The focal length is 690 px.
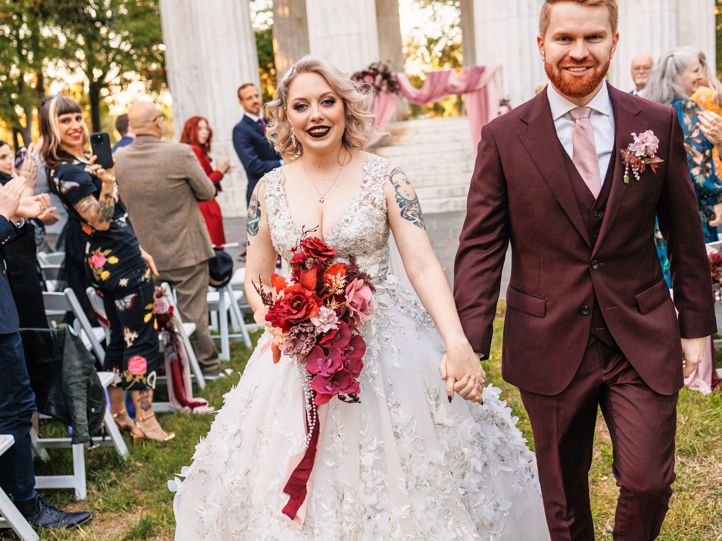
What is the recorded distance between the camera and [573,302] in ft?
8.33

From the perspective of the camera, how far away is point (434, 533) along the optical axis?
2794 mm

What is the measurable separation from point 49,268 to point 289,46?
1875 centimetres

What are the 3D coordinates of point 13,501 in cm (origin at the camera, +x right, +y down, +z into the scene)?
(-202, 135, 400)

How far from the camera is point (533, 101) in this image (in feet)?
8.70

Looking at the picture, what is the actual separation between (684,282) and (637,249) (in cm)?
26

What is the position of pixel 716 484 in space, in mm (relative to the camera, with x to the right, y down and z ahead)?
(1989, 1198, 3876)

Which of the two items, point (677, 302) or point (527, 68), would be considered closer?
point (677, 302)

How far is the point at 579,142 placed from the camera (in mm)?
2539

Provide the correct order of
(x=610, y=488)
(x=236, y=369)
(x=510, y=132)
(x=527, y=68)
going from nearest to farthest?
1. (x=510, y=132)
2. (x=610, y=488)
3. (x=236, y=369)
4. (x=527, y=68)

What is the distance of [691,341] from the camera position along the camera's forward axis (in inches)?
105

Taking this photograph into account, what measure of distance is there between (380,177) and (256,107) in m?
5.87

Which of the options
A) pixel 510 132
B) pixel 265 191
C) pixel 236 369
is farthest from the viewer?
pixel 236 369

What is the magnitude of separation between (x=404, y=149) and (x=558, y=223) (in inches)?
649

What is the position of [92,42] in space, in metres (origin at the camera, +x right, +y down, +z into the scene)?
(-9.76, -8.31, 25.01)

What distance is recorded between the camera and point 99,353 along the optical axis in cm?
552

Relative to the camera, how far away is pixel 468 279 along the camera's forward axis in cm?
273

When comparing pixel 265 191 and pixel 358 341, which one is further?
pixel 265 191

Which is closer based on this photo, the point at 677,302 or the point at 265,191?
the point at 677,302

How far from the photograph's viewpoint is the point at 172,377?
18.7 feet

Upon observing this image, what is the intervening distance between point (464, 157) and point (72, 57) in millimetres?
14848

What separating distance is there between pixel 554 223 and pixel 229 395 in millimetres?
1795

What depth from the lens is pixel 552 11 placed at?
2.48 meters
